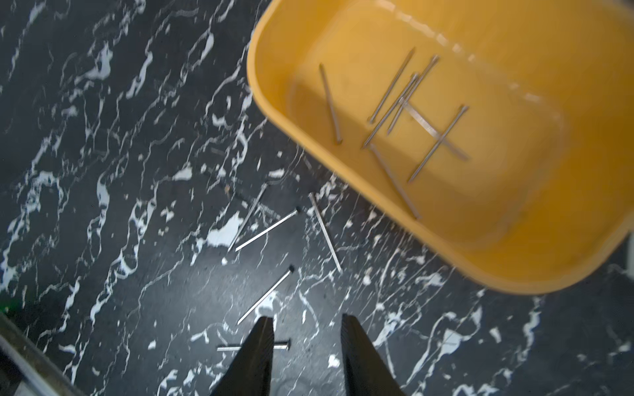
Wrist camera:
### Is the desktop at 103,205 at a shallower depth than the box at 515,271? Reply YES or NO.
NO

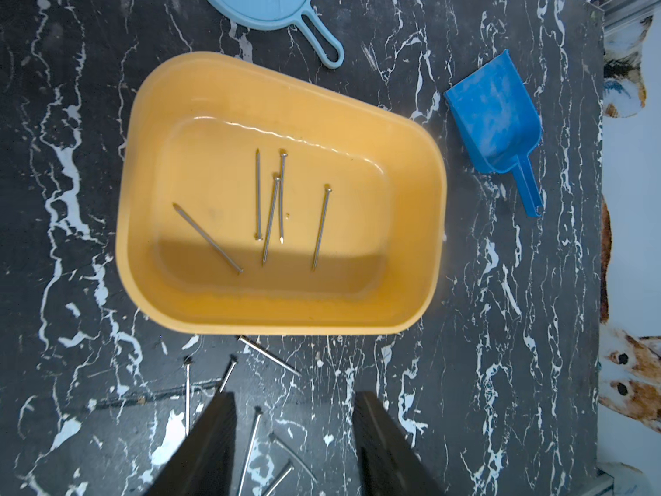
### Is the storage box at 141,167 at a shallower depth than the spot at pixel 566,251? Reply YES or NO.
YES

